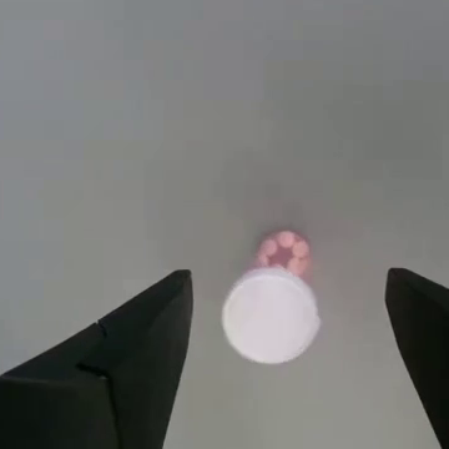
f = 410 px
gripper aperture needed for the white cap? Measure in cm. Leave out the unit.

2.5

